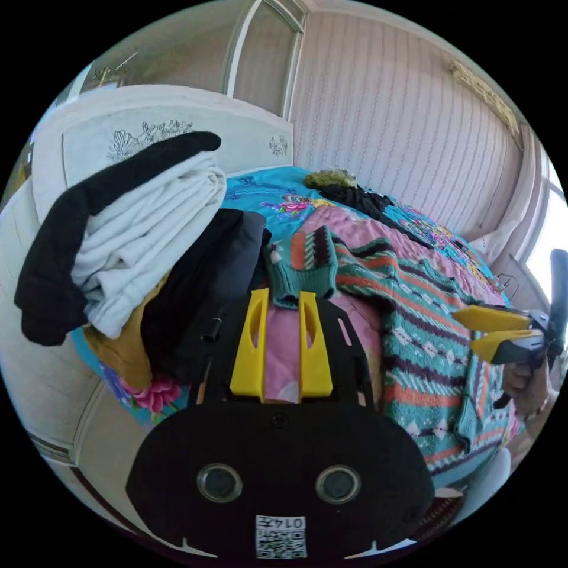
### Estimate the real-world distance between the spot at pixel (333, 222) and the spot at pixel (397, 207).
Roughly 103.6 centimetres

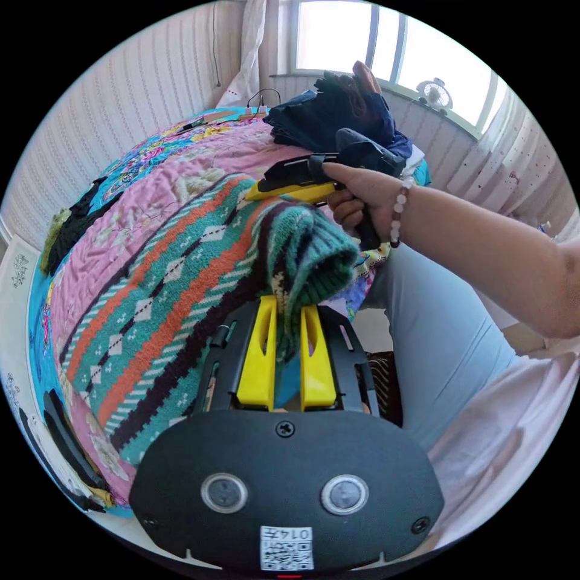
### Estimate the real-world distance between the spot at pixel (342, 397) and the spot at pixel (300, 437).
Roughly 2.5 centimetres

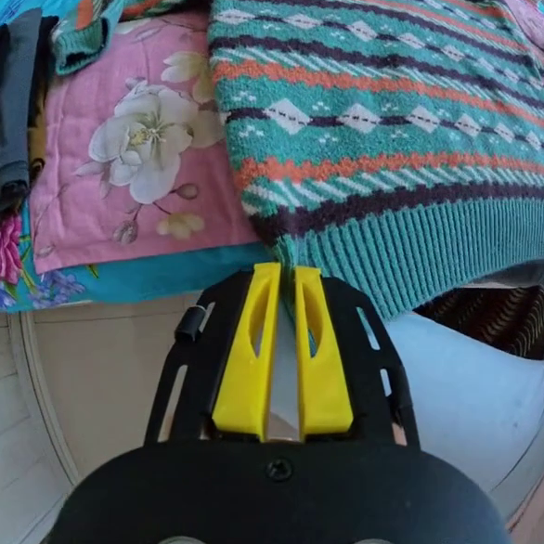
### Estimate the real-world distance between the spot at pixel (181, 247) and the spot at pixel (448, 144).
Roughly 31.1 centimetres

